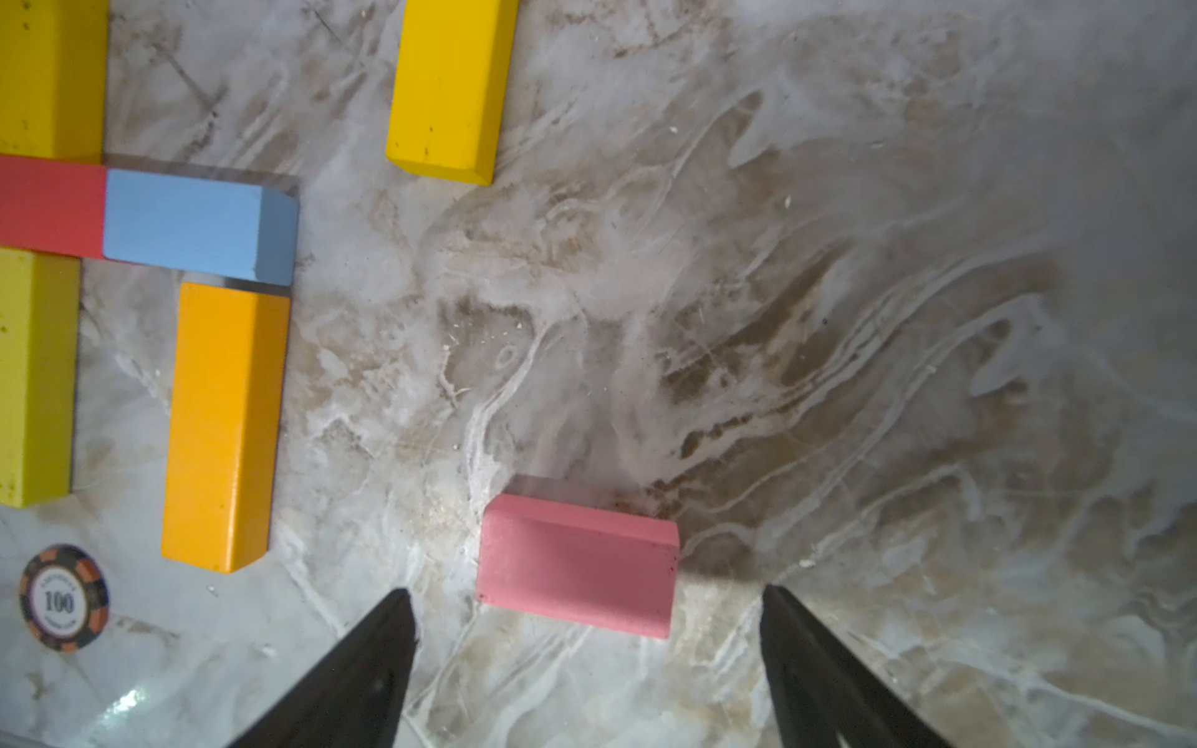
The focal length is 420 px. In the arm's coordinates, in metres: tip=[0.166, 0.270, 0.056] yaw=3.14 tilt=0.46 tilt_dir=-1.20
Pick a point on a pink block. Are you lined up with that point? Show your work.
Pink block: at (578, 568)
Spot straight below the gripper: (609, 556)
Offset right in the picture ≈ -0.009 m
Offset up in the picture ≈ -0.004 m
Picture right, in the arm's axes = (cos(yaw), sin(yaw)) = (cos(3.14), sin(3.14)) = (-1.000, 0.002)
Picture up, in the arm's axes = (-sin(yaw), cos(yaw)) = (-0.002, -1.000)
Move = offset right × picture right + offset up × picture up = -0.009 × (-1.000, 0.002) + (-0.004) × (-0.002, -1.000) = (0.009, 0.004) m
Goal = tip + move = (0.166, 0.270) + (0.009, 0.004) = (0.175, 0.274) m
Distance to move = √(0.009² + 0.004²) = 0.010 m
Lined up (within 0.02 m)? 0.010 < 0.02, so yes
